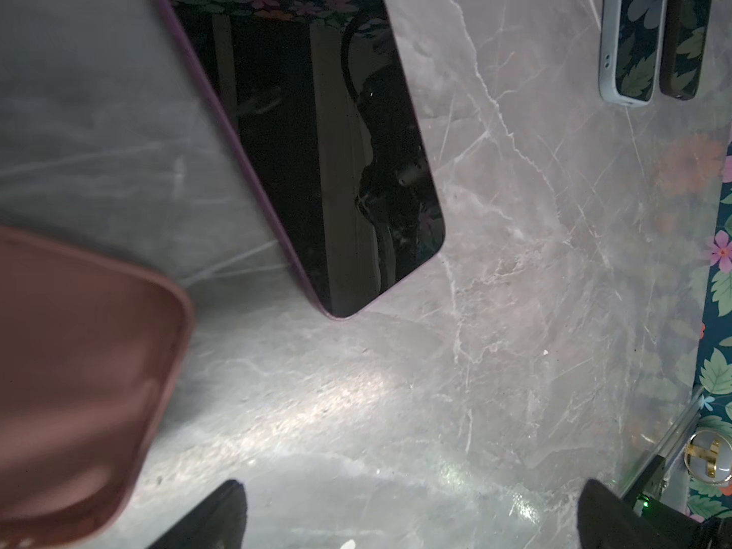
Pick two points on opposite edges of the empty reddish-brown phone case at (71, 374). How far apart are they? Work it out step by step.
True span ≈ 7.8 cm
Edges: (71, 245), (71, 543)
Span in the image = 543 - 245 = 298 px
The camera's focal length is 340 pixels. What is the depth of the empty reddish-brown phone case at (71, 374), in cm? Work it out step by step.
Depth = focal length × true span / span in the image = 340 × 7.8 / 298 = 8.9 cm
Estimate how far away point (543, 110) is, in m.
0.20
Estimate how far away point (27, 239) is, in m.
0.08
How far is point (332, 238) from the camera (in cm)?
13.0
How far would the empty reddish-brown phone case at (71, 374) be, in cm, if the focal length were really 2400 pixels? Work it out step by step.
Depth = focal length × true span / span in the image = 2400 × 7.8 / 298 = 62.8 cm
